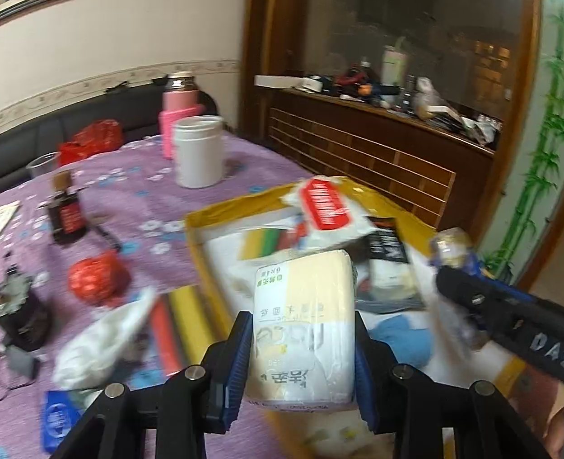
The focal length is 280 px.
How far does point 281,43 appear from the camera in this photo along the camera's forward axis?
1283 mm

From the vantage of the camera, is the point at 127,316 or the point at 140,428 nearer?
the point at 140,428

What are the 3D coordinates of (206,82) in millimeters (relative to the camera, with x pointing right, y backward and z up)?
(-516, -1623, 985)

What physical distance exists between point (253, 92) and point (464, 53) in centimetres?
119.3

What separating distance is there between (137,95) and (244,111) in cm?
67.7

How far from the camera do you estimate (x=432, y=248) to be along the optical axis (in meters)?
0.162

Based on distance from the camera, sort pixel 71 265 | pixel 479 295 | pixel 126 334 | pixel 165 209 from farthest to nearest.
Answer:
pixel 165 209 → pixel 71 265 → pixel 126 334 → pixel 479 295

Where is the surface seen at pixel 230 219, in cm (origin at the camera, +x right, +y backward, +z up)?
(-6.0, -32.6, 1.2)

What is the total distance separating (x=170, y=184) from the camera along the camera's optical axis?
45.3 centimetres

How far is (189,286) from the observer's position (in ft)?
0.759

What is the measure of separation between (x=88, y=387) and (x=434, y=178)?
3.104 feet

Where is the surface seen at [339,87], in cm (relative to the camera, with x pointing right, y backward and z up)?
(23.1, -104.3, 59.8)

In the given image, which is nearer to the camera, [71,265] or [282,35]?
[71,265]

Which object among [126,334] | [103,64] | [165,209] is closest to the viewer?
[126,334]

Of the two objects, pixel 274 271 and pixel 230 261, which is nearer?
pixel 274 271

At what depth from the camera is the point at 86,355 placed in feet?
0.498

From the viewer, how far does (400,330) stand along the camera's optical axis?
17.1cm

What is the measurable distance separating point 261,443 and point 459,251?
0.593 feet

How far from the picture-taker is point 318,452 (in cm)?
12.0

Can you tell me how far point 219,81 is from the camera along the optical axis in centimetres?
167.9

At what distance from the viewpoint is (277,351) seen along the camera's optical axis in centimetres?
9.8

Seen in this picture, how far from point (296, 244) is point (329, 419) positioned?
18.2 centimetres

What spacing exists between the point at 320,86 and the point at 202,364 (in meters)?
1.209
